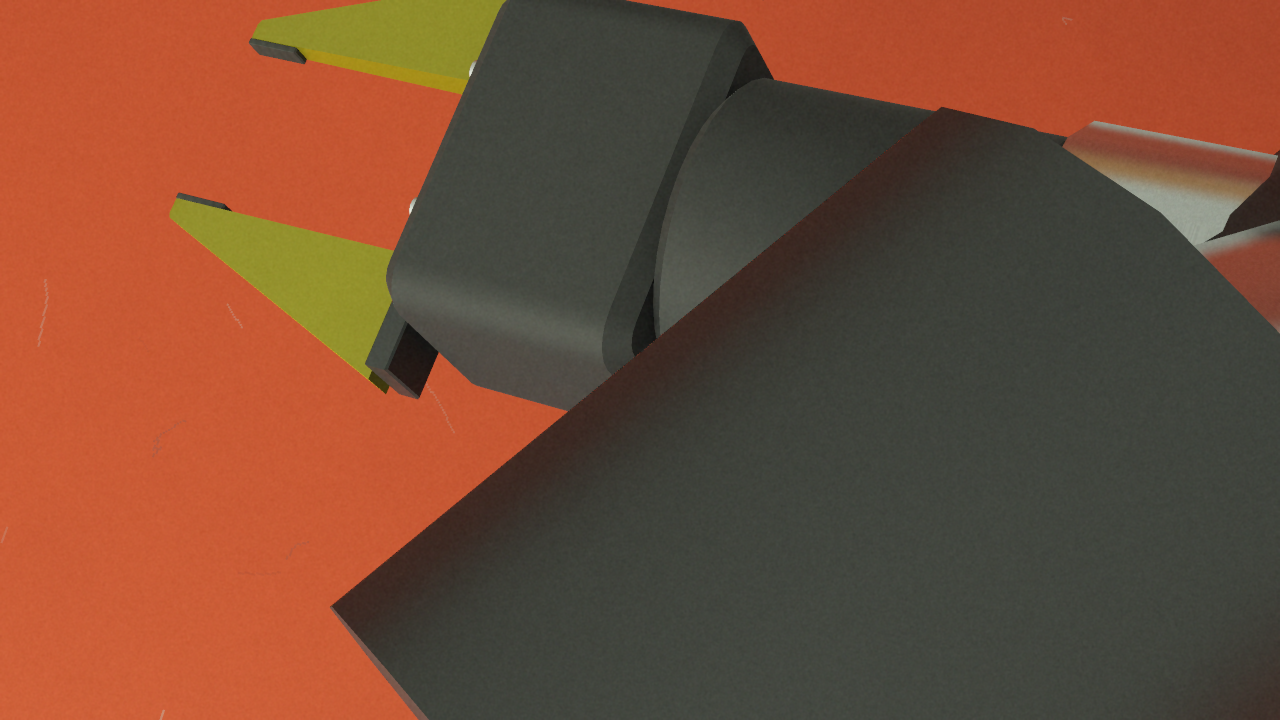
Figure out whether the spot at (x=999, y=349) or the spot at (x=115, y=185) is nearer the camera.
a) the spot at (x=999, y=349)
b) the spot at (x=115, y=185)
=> a) the spot at (x=999, y=349)
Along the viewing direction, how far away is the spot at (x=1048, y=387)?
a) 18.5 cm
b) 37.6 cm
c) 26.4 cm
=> c) 26.4 cm
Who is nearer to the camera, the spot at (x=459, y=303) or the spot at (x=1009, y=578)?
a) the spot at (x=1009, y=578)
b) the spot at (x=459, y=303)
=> a) the spot at (x=1009, y=578)
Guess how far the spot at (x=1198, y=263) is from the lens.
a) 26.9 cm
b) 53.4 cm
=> a) 26.9 cm
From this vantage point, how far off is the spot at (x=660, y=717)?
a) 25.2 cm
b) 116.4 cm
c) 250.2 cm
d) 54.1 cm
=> a) 25.2 cm
